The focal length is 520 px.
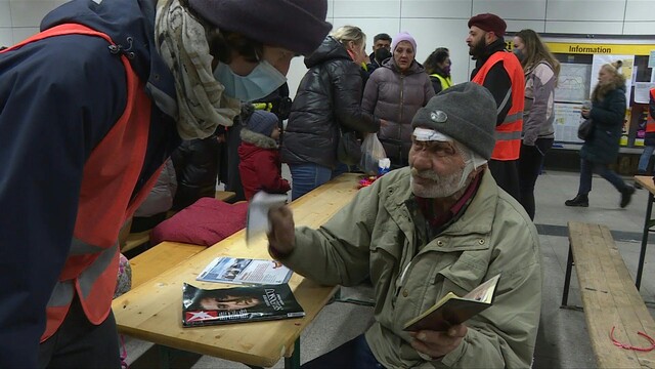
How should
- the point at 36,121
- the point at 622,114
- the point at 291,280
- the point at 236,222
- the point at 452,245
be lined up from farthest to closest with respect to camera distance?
the point at 622,114
the point at 236,222
the point at 291,280
the point at 452,245
the point at 36,121

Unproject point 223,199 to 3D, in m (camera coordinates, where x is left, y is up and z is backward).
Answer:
(0.85, -0.12, -4.25)

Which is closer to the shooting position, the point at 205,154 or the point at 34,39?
the point at 34,39

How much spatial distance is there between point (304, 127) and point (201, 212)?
0.94 m

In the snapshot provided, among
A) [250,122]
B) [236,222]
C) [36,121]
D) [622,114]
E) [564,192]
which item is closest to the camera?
[36,121]

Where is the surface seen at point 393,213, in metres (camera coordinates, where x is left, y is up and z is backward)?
(-0.23, -0.10, -1.79)

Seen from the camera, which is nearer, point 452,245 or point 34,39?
point 34,39

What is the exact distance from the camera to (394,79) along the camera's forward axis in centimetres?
420

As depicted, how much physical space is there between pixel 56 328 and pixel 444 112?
1.25m

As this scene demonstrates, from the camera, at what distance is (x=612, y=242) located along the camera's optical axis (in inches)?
132

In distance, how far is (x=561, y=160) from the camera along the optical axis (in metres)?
8.76

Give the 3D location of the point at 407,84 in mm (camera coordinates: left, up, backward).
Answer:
(-643, 798, -4168)

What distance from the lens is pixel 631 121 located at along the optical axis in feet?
26.6

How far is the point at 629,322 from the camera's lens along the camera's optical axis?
2.28 metres

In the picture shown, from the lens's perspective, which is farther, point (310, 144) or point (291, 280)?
point (310, 144)

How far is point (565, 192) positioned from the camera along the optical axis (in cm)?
711

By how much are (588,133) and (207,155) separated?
14.2ft

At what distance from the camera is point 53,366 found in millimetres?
1139

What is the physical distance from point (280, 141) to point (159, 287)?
241 cm

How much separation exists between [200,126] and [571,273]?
3697 millimetres

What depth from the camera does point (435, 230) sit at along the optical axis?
1.75 metres

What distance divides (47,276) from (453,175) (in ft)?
4.22

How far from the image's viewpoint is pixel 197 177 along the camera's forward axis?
157 inches
